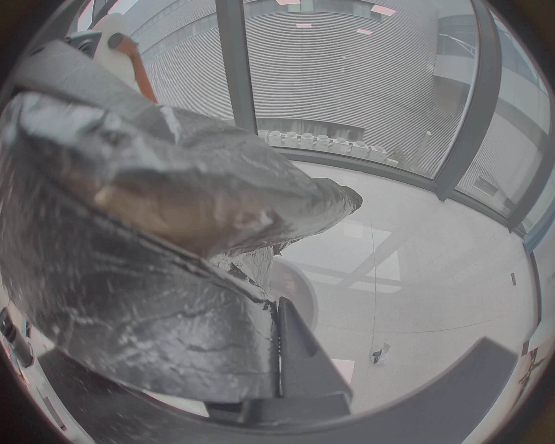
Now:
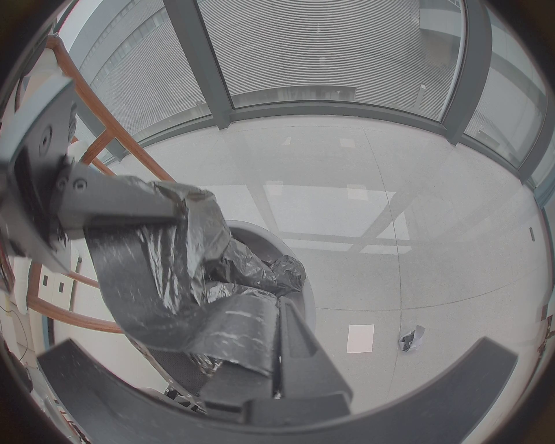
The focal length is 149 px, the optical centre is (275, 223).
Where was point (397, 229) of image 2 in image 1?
[376, 271]
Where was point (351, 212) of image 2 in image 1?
[344, 254]
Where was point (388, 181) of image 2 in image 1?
[375, 233]
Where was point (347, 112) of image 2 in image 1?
[353, 168]
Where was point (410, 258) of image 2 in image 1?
[383, 293]
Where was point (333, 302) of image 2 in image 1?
[324, 317]
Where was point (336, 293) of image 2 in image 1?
[326, 311]
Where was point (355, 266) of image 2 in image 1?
[342, 293]
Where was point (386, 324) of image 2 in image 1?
[361, 338]
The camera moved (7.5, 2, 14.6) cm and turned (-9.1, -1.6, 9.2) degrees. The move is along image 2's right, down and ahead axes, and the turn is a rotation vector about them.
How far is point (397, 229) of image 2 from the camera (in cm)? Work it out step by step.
In image 1: (376, 271)
Lens distortion: too large to triangulate
Estimated depth ≈ 34.2 cm
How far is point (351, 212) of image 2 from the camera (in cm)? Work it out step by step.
In image 1: (344, 254)
Lens distortion: too large to triangulate
Estimated depth ≈ 39.0 cm
